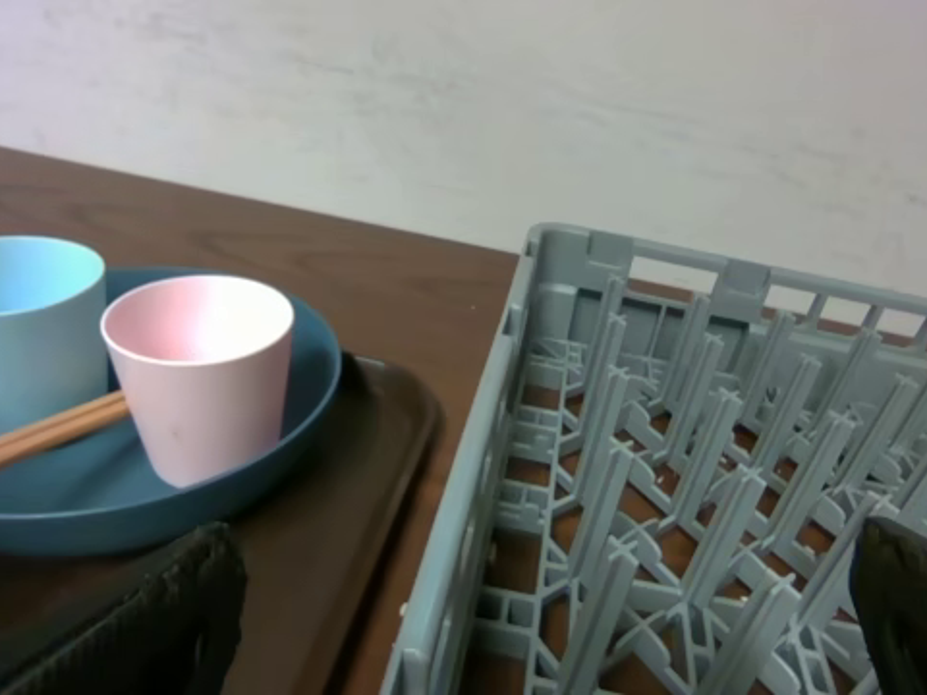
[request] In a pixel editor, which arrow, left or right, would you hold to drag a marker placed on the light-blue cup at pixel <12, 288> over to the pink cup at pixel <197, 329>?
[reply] Right.
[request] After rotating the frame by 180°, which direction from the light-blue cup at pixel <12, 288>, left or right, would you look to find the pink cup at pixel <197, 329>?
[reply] Left.
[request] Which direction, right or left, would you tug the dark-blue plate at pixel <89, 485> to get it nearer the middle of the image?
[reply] Right.
